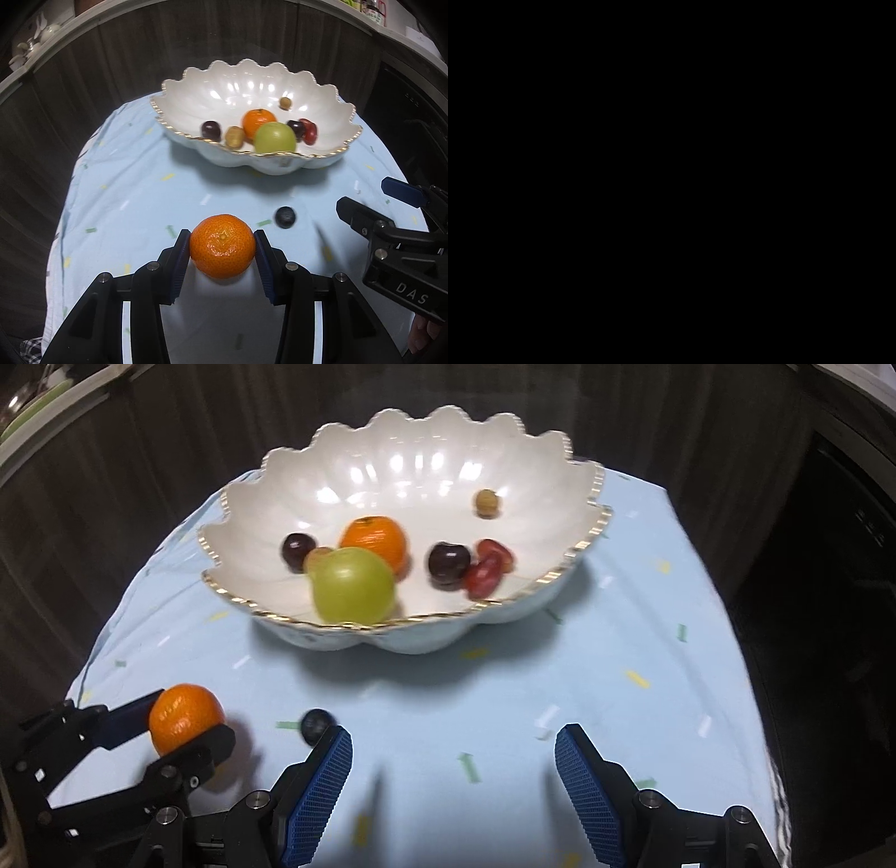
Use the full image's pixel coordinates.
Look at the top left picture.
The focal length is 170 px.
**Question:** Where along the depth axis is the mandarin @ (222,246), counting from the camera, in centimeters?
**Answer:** 9.7 centimeters

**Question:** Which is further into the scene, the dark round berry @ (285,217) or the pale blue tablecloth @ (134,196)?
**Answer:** the pale blue tablecloth

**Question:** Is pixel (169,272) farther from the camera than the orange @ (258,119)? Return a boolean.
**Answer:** false

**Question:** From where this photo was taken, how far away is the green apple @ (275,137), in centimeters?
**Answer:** 15.9 centimeters

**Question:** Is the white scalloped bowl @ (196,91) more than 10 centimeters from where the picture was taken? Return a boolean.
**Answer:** true

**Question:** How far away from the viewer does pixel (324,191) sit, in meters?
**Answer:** 0.175 meters

